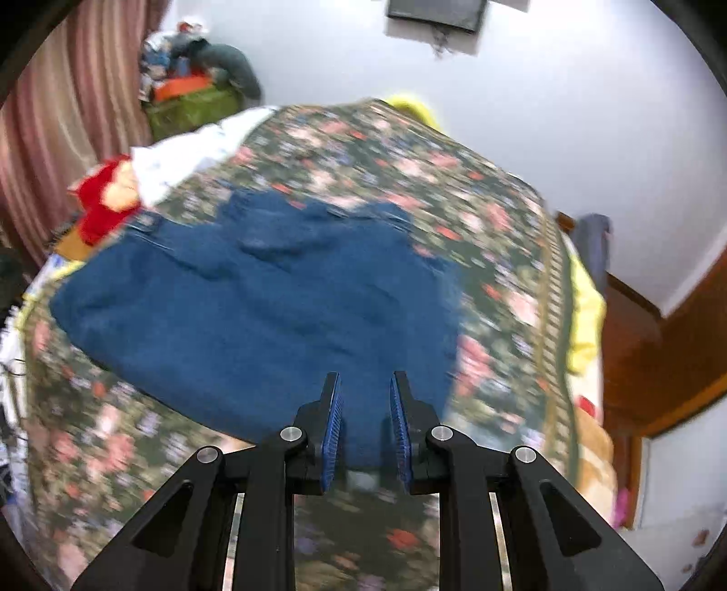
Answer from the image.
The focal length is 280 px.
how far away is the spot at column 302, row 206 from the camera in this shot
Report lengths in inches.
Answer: 11.9 in.
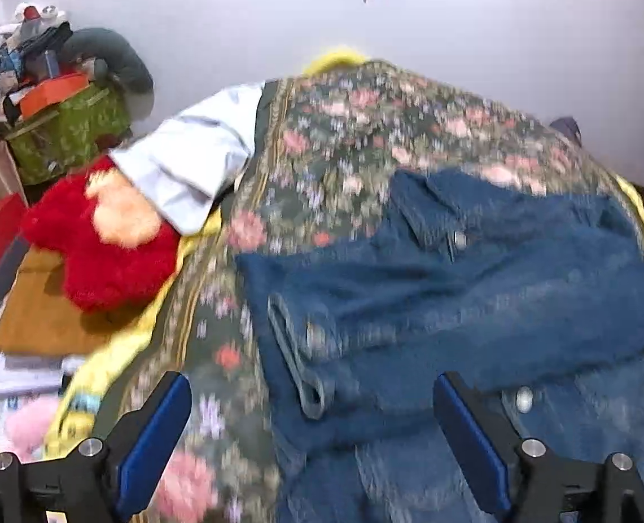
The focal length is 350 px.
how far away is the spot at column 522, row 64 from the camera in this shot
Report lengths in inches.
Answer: 47.7 in.
